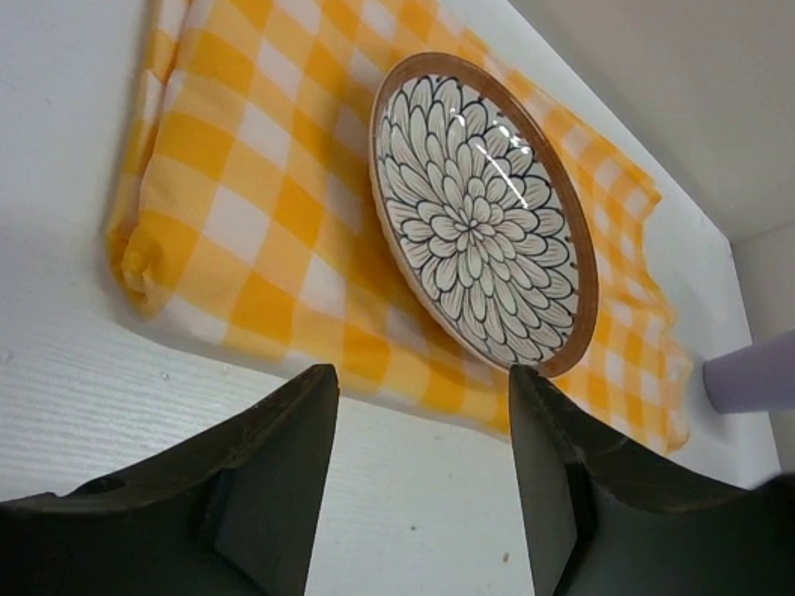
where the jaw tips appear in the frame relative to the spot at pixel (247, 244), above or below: below
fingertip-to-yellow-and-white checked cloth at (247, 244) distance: 13 centimetres
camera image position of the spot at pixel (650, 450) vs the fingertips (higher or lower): lower
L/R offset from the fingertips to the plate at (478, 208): 2 centimetres to the right
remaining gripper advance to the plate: 21 centimetres
